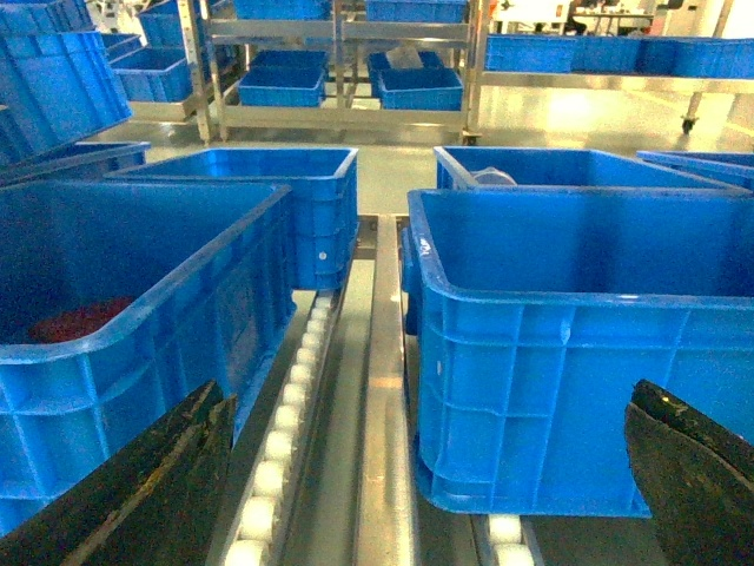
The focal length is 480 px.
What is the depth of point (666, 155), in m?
0.928
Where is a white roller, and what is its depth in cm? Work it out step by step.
Pixel: (503, 525)
Opposite edges: (489, 529), (521, 529)
Apparent span = 521 - 489 = 32 px
Actual span ≈ 2.2 cm
Depth = focal length * actual span / apparent span = 480 * 2.2 / 32 = 33.0 cm
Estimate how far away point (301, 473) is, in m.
0.391
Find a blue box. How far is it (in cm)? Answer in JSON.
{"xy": [527, 348], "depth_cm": 27.2}
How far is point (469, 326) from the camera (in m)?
0.268
